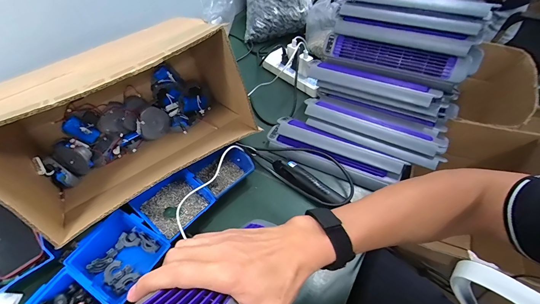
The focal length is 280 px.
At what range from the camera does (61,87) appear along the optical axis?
40.8 cm

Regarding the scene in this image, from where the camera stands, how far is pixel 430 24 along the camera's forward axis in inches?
22.65

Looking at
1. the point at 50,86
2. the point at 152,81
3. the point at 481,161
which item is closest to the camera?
the point at 50,86

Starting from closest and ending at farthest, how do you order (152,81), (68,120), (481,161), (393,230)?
(393,230) → (68,120) → (152,81) → (481,161)

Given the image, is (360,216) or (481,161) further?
(481,161)

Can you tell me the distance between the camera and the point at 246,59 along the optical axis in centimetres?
95.4

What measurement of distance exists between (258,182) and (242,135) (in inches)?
4.48

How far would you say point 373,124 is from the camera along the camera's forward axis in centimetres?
60.0

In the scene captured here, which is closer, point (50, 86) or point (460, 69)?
point (50, 86)

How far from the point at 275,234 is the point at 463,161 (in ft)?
4.037

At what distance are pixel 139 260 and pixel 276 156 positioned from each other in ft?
1.135

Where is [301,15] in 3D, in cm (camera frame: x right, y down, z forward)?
(10.5, -45.0, 92.0)

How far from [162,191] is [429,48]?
63.8cm

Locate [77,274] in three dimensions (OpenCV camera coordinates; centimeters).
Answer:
(-31.0, 19.8, 45.0)

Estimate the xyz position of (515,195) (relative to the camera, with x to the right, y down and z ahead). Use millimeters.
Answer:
(272, 48, 310)

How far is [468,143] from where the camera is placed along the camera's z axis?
1.084 metres

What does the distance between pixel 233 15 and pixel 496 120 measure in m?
1.724

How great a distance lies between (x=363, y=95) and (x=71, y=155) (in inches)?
26.43

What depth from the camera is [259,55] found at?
36.92 inches

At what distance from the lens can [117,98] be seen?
67.1cm

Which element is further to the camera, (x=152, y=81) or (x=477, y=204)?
(x=152, y=81)

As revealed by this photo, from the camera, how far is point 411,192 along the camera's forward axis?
0.339m

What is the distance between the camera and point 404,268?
0.683 m
